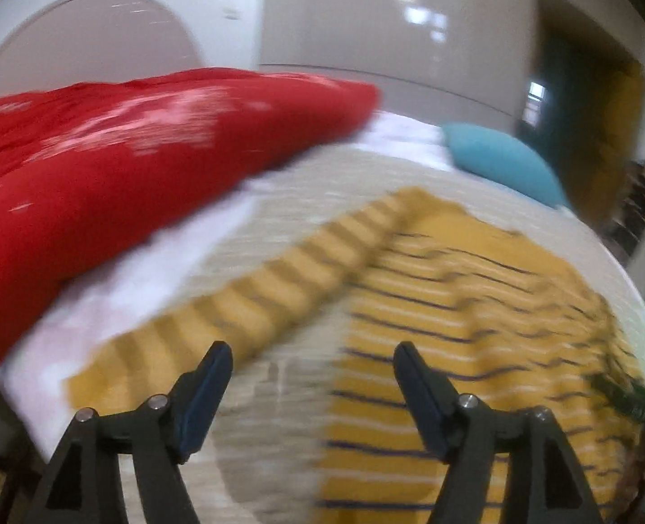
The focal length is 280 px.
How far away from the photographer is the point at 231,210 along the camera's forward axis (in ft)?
1.20

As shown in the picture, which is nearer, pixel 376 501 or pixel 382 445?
pixel 376 501

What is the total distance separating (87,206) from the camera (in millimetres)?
199

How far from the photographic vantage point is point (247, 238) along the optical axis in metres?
0.31

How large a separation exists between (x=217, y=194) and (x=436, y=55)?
193.1 cm

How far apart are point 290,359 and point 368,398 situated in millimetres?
66

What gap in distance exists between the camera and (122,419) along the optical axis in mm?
58

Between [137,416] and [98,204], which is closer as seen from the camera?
[137,416]

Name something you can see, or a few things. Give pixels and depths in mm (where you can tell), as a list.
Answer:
- rounded headboard [83, 46]
- red quilt [92, 172]: 205 mm

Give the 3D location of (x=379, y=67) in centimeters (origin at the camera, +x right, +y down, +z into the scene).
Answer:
(41.3, -138.1, 158.4)

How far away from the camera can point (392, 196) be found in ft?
1.18

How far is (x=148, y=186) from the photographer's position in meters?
0.26

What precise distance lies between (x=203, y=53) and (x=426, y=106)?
1475 millimetres

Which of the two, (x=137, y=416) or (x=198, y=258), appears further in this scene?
(x=198, y=258)

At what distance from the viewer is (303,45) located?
1609mm

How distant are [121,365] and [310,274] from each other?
0.18 meters

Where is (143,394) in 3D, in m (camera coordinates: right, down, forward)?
(-0.122, 0.090, 0.144)

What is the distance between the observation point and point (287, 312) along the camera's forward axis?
0.22 meters
